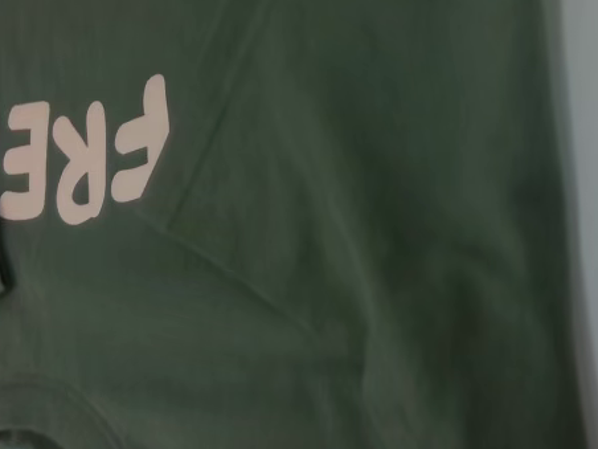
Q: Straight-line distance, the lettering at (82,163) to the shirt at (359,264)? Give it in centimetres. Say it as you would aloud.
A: fifteen centimetres
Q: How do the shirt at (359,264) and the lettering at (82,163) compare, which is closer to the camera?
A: the shirt
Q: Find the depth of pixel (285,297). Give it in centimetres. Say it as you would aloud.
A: twenty-six centimetres
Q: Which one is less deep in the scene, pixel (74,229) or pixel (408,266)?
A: pixel (408,266)
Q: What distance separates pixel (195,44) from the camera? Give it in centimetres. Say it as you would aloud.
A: thirty-one centimetres
